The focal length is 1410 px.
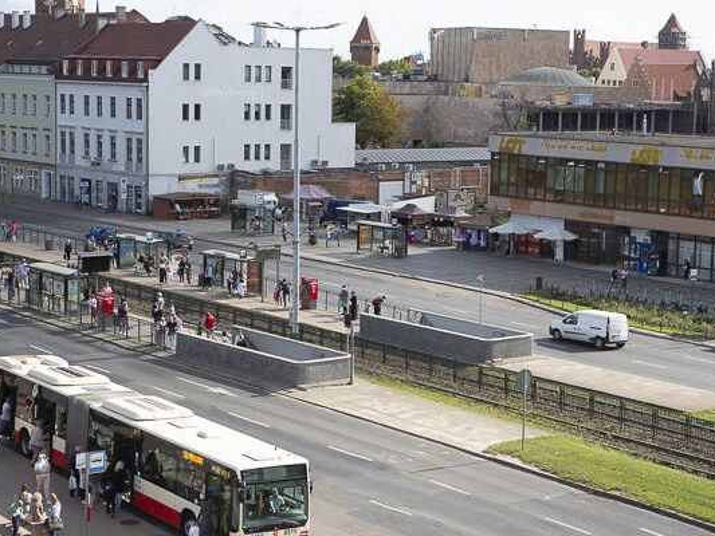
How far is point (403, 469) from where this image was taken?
1433 inches

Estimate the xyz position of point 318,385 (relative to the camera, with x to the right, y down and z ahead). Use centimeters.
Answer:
(-128, 387, 4658)

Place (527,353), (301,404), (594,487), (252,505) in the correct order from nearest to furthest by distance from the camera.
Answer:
(252,505), (594,487), (301,404), (527,353)

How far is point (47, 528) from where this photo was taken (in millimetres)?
29515

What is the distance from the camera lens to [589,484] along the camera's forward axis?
34.7 metres

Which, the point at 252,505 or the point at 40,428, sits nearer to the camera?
the point at 252,505

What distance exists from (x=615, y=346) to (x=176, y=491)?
97.4 feet

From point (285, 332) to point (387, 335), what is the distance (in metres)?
3.99

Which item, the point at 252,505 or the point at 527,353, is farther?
the point at 527,353

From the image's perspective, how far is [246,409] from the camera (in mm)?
42952

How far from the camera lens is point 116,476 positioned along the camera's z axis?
32.0 metres

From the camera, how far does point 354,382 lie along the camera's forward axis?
47.5m

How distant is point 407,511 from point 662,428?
1031cm

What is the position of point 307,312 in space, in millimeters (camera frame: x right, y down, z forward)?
(-2188, 1985, 62386)

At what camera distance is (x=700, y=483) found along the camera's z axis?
34.9 metres

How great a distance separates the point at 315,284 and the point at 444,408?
21.2 metres

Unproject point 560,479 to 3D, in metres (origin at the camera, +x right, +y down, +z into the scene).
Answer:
(5.11, 5.34, 35.40)

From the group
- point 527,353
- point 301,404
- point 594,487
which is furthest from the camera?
point 527,353

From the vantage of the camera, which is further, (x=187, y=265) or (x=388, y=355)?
(x=187, y=265)

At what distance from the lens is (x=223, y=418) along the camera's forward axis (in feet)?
136

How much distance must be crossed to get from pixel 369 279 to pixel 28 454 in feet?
129

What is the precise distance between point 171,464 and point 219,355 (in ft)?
61.4

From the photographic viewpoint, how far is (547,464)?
120 ft
